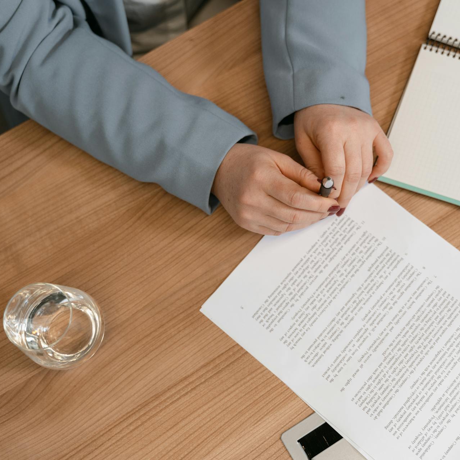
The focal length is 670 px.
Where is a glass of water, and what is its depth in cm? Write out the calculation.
Pixel: (54, 325)
Edge pixels: (5, 307), (101, 340)
Apparent size = √((101 - 5)² + (340 - 307)²) = 102 px
Real size ≈ 9.4 cm
Depth = focal length × real size / apparent size = 670 × 9.4 / 102 = 61.7 cm
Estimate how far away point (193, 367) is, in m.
0.626
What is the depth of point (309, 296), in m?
0.638
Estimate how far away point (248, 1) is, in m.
0.709
